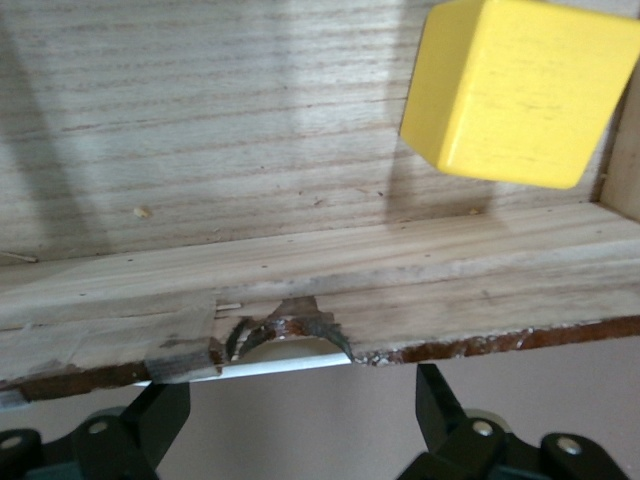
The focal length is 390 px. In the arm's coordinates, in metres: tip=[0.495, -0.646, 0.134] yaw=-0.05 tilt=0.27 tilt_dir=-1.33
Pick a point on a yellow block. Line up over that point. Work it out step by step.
Yellow block: pixel (518, 82)
Going straight down, the gripper lands at: (297, 341)
Gap right in the image ~ 0.067 m
Gap up in the image ~ 0.120 m
Image right, in the arm's axes = (cos(yaw), sin(yaw)) = (cos(-0.05), sin(-0.05)) = (0.999, -0.050)
Image up, in the arm's axes = (-sin(yaw), cos(yaw)) = (0.050, 0.999)
Move = gap right * image right + gap up * image up = 0.067 * (0.999, -0.050) + 0.120 * (0.050, 0.999) = (0.073, 0.117) m
New position = tip + move = (0.495, -0.646) + (0.073, 0.117) = (0.568, -0.529) m
Distance to move = sqrt(0.073**2 + 0.117**2) = 0.138 m
Already lined up (within 0.02 m)? 0.138 >= 0.02, so no
